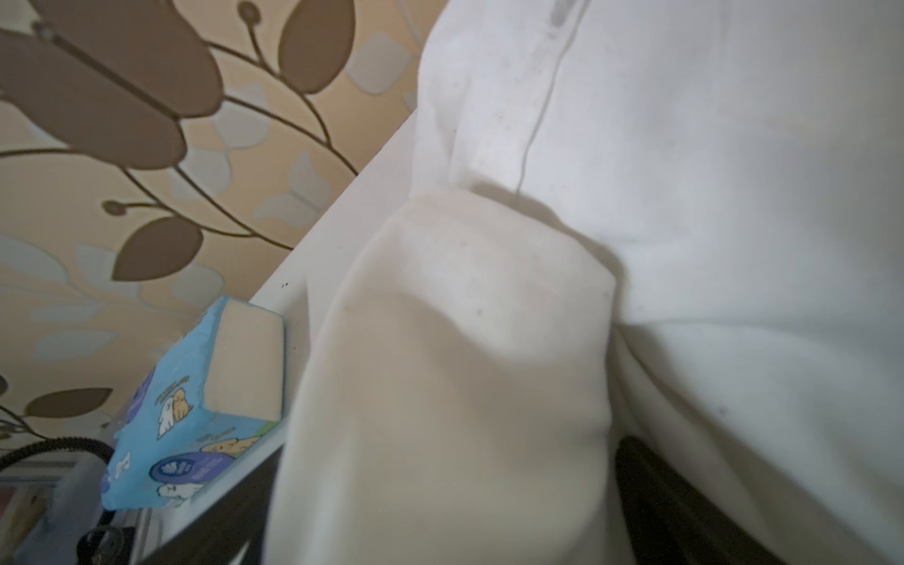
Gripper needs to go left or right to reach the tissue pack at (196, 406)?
left
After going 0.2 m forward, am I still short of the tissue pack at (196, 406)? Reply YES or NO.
NO
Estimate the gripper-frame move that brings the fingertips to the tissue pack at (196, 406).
0.172 m left / 0.080 m down / 0.091 m forward
